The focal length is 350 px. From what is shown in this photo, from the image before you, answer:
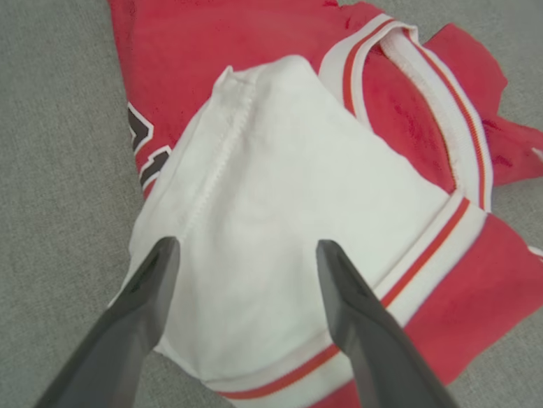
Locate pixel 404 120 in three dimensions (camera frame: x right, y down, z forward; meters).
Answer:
(0.059, -0.037, 0.162)

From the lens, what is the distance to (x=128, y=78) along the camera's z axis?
15.4cm

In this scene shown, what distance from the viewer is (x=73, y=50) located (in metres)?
0.183

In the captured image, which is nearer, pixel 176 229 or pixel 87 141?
pixel 176 229

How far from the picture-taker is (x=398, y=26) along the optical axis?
0.587 feet

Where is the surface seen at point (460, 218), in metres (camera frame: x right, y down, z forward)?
(0.076, 0.006, 0.147)

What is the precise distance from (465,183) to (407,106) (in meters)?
0.042

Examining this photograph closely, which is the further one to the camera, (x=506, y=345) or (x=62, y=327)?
(x=506, y=345)

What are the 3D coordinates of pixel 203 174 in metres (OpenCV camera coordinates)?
(-0.026, -0.011, 0.130)

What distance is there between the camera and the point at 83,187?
0.538ft

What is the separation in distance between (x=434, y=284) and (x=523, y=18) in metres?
0.260

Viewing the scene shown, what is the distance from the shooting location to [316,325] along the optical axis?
118 millimetres

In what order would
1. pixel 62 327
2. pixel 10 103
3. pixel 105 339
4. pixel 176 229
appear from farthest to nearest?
pixel 10 103 → pixel 62 327 → pixel 176 229 → pixel 105 339

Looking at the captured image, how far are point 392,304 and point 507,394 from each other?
0.341 feet

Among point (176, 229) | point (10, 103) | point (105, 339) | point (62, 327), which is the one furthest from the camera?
point (10, 103)

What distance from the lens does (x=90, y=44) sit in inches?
7.28

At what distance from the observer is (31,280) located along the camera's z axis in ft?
0.491

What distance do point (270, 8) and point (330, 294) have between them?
0.515 ft

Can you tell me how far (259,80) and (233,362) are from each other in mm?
103

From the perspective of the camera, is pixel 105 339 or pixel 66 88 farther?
pixel 66 88

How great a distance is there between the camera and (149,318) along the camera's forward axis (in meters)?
0.079

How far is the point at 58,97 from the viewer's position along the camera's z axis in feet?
0.571

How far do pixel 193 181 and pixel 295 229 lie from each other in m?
0.043
